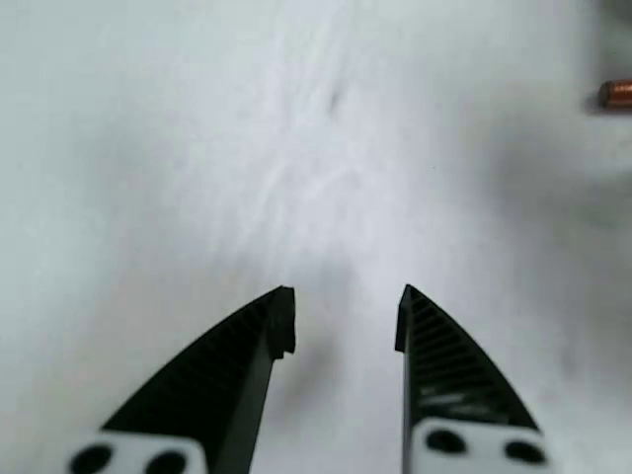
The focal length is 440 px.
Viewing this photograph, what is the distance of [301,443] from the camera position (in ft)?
0.464

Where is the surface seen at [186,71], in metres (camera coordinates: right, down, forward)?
(-0.055, -0.070, 0.191)

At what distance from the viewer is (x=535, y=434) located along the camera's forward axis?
0.250 ft

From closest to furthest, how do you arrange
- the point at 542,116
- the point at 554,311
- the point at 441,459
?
the point at 441,459
the point at 554,311
the point at 542,116

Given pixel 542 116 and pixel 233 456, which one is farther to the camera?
pixel 542 116

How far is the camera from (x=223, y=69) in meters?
0.189

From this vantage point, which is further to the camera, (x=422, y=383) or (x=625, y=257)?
(x=625, y=257)

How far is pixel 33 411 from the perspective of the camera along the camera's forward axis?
0.506 ft

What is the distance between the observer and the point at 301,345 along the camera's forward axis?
151 millimetres

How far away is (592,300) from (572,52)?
9.7 centimetres

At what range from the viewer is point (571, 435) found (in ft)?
0.437

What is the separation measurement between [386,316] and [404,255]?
2.2 cm

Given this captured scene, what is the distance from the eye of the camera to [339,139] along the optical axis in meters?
0.173

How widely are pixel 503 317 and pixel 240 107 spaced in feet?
0.416

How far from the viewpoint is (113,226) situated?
6.80 inches

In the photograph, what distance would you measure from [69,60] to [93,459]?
0.617 ft

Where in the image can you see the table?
(198, 148)

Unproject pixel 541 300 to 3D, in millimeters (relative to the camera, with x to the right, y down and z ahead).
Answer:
(74, 21, 146)
